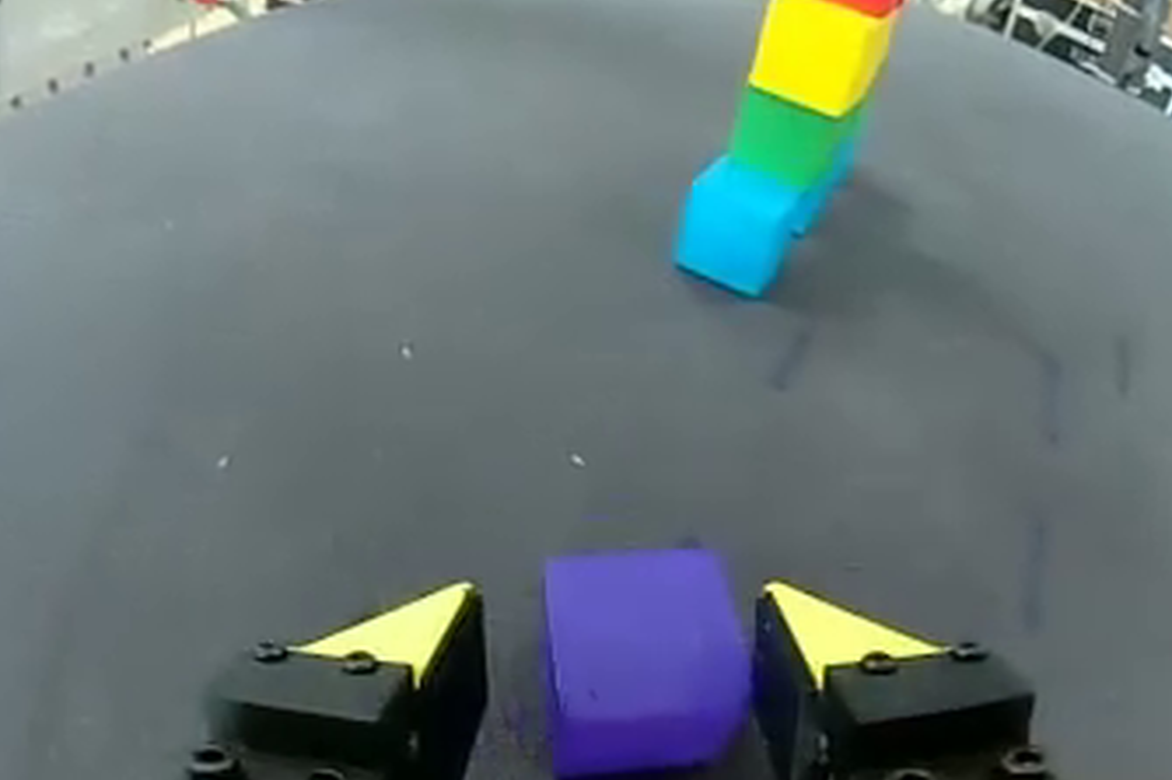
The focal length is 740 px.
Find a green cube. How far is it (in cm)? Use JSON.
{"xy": [781, 141], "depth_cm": 22.2}
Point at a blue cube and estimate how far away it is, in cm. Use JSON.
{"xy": [736, 232], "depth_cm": 22.3}
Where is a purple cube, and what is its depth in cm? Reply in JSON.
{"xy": [641, 631], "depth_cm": 10.2}
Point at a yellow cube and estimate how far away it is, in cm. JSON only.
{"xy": [820, 54], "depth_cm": 20.2}
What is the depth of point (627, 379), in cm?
19.7
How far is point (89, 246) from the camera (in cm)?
20.2
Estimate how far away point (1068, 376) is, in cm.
22.9
